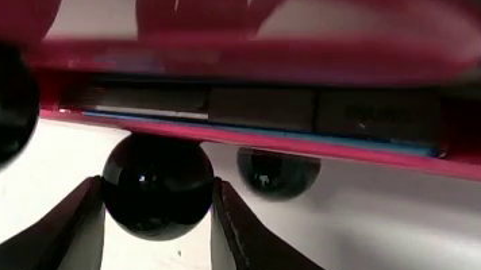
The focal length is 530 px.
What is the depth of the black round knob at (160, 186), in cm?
13.6
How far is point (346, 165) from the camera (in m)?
0.206
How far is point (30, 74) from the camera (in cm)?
9.8
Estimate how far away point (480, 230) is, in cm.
17.3
